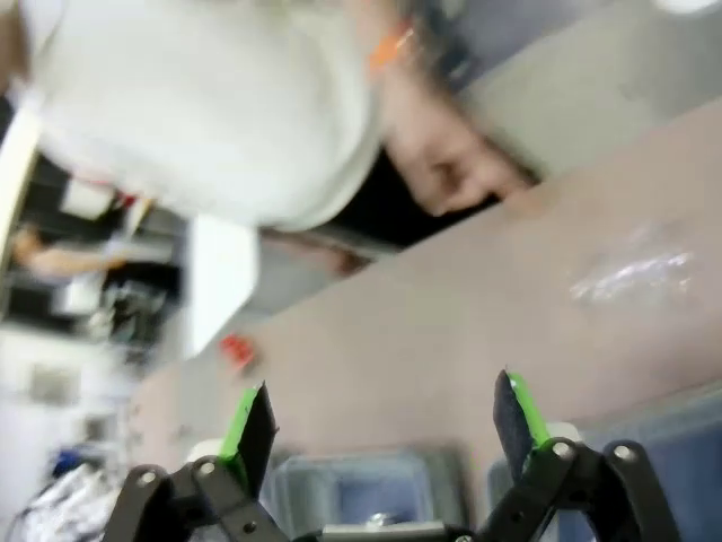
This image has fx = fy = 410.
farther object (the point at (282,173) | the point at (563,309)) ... point at (282,173)
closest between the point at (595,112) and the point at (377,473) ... point at (377,473)
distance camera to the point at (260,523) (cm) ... 7.7
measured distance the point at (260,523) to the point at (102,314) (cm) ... 487.2
